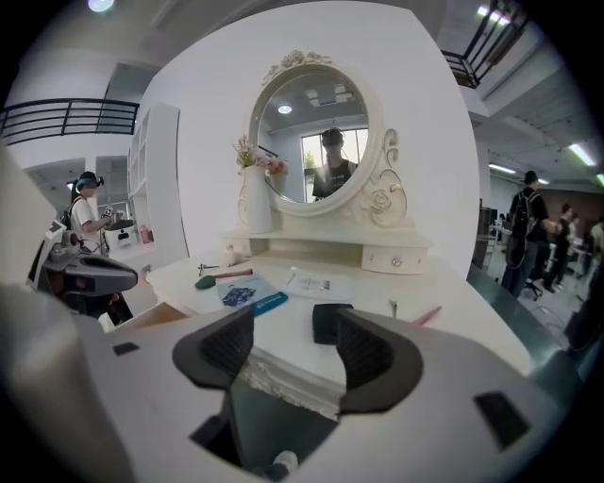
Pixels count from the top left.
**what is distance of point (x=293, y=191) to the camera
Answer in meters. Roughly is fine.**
The depth is 0.54 meters.

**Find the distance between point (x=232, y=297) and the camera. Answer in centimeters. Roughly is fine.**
28 centimeters.

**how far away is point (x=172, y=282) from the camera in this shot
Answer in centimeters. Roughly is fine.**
It's roughly 34 centimeters from the lens.

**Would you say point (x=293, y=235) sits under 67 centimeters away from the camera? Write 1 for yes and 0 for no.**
1

